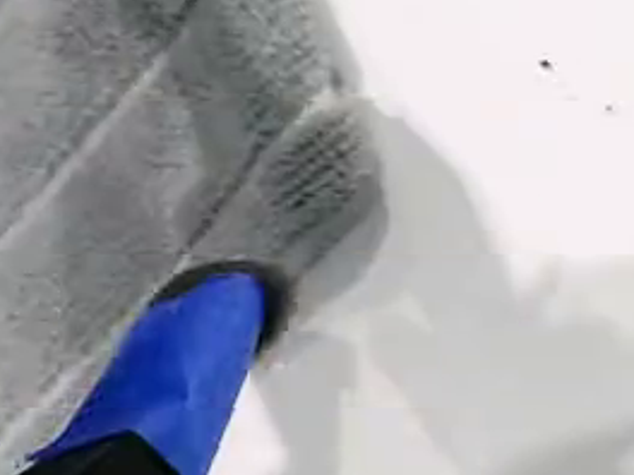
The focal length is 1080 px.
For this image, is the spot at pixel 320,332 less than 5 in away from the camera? no
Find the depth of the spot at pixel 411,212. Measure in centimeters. ~16.2 cm
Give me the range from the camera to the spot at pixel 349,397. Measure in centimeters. ~17.8 cm
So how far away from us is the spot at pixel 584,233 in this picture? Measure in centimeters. ~15.1 cm
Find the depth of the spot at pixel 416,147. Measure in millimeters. ~158 mm
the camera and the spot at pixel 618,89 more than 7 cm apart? yes
